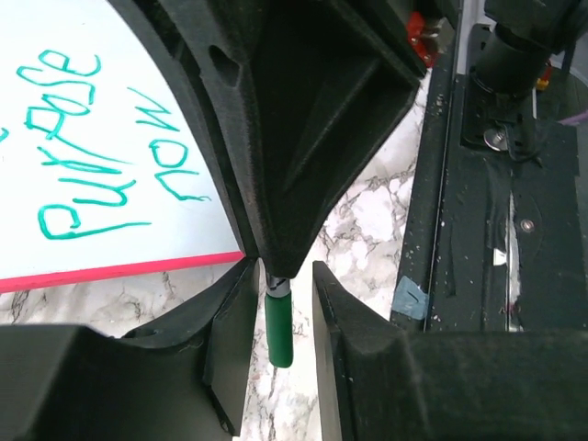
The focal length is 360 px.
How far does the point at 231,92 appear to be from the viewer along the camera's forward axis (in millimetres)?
83

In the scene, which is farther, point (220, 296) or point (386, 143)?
point (386, 143)

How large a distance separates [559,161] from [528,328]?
18.1cm

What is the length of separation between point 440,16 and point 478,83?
0.357 m

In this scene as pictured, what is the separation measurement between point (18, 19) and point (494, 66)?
44.2 cm

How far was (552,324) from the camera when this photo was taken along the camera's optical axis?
0.932 feet

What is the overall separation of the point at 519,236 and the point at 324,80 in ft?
0.966

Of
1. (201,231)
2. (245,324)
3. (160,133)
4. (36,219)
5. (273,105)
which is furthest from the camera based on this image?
(160,133)

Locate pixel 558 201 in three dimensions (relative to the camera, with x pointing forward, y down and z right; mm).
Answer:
(335, -22, 247)

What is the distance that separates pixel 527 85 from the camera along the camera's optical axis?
0.374 metres

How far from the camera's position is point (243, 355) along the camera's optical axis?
11.9 centimetres

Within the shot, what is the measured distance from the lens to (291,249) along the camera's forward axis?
12.5 cm

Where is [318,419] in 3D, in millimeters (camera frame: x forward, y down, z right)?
(260, 142, 16)

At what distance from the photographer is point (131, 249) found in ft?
0.728

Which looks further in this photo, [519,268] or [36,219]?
[519,268]

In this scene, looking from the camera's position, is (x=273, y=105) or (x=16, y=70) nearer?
(x=273, y=105)

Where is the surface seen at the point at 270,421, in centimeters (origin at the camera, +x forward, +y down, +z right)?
(26.1, 14.3, -1.9)

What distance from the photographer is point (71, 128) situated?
255 mm

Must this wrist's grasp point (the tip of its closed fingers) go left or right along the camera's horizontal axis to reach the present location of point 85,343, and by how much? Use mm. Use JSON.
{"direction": "left", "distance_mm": 16}

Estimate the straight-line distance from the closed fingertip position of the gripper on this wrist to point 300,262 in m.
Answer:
0.019

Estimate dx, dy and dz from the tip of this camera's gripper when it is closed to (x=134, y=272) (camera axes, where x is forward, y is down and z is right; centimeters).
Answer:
(6.6, 1.0, -9.1)

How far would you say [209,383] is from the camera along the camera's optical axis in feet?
0.247

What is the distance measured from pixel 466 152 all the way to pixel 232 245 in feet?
0.849

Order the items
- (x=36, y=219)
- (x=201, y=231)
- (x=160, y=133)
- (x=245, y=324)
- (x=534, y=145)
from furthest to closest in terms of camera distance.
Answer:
(x=534, y=145)
(x=160, y=133)
(x=201, y=231)
(x=36, y=219)
(x=245, y=324)

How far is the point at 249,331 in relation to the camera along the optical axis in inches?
5.22

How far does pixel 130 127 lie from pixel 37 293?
6.62 inches

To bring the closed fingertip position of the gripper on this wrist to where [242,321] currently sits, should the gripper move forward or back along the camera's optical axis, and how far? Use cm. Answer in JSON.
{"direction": "back", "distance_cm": 3.4}
